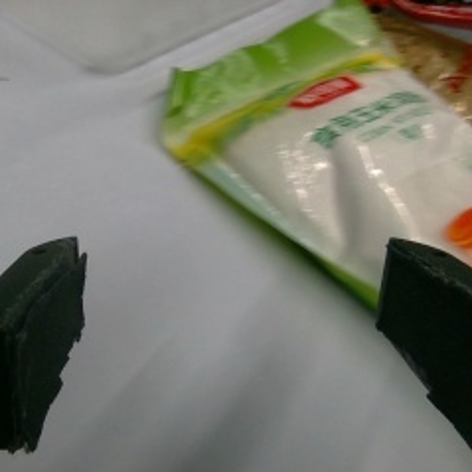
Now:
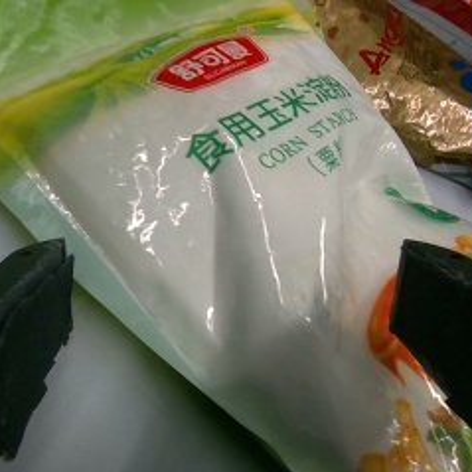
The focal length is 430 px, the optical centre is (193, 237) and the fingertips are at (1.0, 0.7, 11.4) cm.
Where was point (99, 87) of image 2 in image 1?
[254, 114]
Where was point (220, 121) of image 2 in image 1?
[330, 121]
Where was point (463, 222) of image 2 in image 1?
out of view
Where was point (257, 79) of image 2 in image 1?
[355, 98]
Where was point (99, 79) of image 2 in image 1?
[253, 111]
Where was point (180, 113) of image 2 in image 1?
[305, 120]
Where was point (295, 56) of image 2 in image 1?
[382, 83]
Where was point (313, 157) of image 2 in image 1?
[398, 133]
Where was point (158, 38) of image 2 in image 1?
[287, 85]
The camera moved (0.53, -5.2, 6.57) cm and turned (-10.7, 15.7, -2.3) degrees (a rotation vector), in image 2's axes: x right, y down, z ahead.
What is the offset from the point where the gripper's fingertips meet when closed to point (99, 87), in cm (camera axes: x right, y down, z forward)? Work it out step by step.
Match in image 1: (254, 114)
Lens distortion: small
Without the rotation = (254, 114) rotated by (10.7, -15.7, 2.3) degrees = (142, 22)
Disparity in y = 22 - 87 = -65 px
Pixels from centre = 22 - 237 = -215 px
Depth = (focal length × move down - pixels from centre × move ahead) / disparity = (430 × (-5.2) - (-215) × 6.57) / (-65) = (-2236 - (-1412.55)) / (-65) = -823.45 / (-65) = 12.7 cm
Right of the camera = (x - centre x) × depth / focal length = (99 - 193) × 12.7 / 430 = -2.8 cm
Down from the camera = (y - centre y) × depth / focal length = (87 - 237) × 12.7 / 430 = -4.4 cm
From the fingertips = (right, down, depth) - fingertips = (-2.8, -4.4, 12.7) - (1.0, 0.7, 11.4) = (-3.8, -5.1, 1.3) cm
Would closing now pinch that exact spot? no
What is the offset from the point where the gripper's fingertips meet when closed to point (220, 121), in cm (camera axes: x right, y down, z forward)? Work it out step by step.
Match in image 1: (330, 121)
Lens distortion: small
Without the rotation = (330, 121) rotated by (10.7, -15.7, 2.3) degrees = (219, 41)
Disparity in y = 41 - 121 = -80 px
Pixels from centre = 41 - 237 = -196 px
Depth = (focal length × move down - pixels from centre × move ahead) / disparity = (430 × (-5.2) - (-196) × 6.57) / (-80) = (-2236 - (-1287.72)) / (-80) = -948.28 / (-80) = 11.9 cm
Right of the camera = (x - centre x) × depth / focal length = (220 - 193) × 11.9 / 430 = 0.7 cm
Down from the camera = (y - centre y) × depth / focal length = (121 - 237) × 11.9 / 430 = -3.2 cm
From the fingertips = (right, down, depth) - fingertips = (0.7, -3.2, 11.9) - (1.0, 0.7, 11.4) = (-0.3, -3.9, 0.5) cm
Would closing now pinch that exact spot? no
